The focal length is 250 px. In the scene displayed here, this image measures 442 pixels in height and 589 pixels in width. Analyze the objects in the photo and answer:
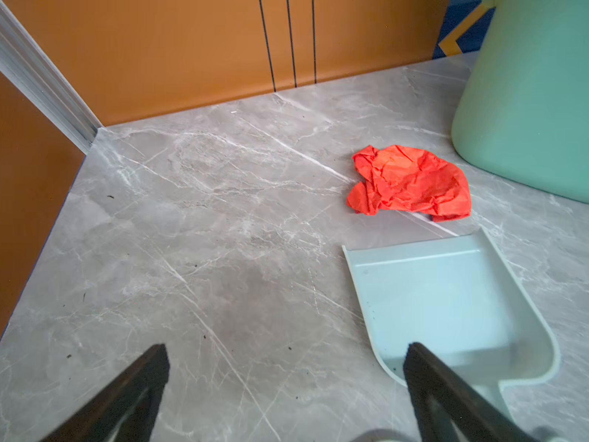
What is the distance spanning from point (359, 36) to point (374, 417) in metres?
0.458

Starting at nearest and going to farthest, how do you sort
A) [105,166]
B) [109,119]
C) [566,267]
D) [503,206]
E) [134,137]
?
1. [566,267]
2. [503,206]
3. [105,166]
4. [134,137]
5. [109,119]

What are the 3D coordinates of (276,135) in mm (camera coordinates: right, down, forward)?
(-27, -113, 347)

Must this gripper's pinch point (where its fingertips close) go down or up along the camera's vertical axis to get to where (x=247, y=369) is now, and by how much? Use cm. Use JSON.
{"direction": "down", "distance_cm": 6.5}

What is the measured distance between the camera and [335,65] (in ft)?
1.378

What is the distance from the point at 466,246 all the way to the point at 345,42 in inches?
13.35

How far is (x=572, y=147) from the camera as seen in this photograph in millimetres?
211

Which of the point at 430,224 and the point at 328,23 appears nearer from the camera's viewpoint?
the point at 430,224

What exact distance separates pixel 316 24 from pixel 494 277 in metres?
0.381

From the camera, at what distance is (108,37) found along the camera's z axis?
0.340 m

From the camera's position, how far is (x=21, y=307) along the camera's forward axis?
0.254m

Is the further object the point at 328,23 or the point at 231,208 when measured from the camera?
the point at 328,23

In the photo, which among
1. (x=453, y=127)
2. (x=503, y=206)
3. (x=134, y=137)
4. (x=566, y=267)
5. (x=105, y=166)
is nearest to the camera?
(x=566, y=267)

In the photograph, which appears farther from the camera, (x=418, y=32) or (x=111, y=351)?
(x=418, y=32)

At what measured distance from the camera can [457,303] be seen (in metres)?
0.213

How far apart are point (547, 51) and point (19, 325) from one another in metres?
0.511

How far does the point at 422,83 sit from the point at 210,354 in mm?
426

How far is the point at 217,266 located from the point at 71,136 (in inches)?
14.53

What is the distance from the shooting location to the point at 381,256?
0.791 feet

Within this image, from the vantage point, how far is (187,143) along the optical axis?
1.184ft

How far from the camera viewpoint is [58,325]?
24.0 cm

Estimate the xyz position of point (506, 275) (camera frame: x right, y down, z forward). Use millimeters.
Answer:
(177, 42, 213)

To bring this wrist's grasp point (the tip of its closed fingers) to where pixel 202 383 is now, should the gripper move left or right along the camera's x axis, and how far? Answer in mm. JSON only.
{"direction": "left", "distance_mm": 72}

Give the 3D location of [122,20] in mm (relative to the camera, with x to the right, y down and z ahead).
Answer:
(-238, -258, 328)

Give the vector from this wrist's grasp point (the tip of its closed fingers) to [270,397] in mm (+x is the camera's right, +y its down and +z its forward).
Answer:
(-15, 78, 98)

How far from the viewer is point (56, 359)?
0.734 feet

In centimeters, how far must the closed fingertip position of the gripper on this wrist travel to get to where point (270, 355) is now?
12.6
